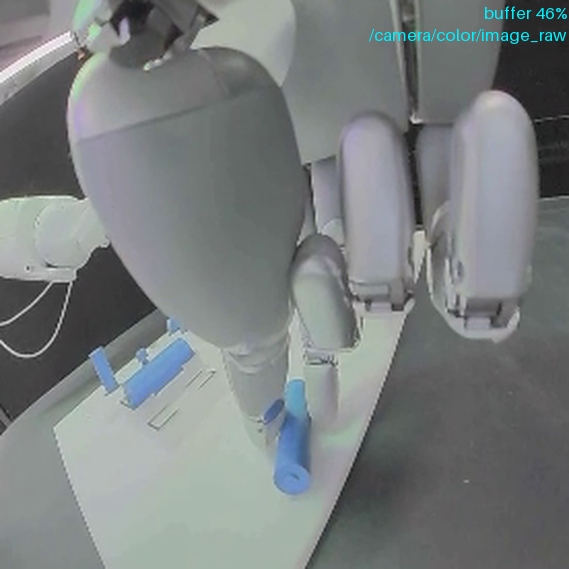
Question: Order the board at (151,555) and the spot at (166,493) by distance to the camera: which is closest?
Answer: board at (151,555)

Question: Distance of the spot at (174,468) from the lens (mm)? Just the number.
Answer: 131

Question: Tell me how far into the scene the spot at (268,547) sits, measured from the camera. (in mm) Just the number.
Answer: 78

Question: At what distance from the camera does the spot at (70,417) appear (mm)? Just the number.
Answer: 273

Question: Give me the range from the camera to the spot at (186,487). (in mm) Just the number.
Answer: 116

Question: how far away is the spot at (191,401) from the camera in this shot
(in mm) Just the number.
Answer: 166

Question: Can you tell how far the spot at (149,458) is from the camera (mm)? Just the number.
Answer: 146

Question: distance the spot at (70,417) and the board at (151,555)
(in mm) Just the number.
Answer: 290

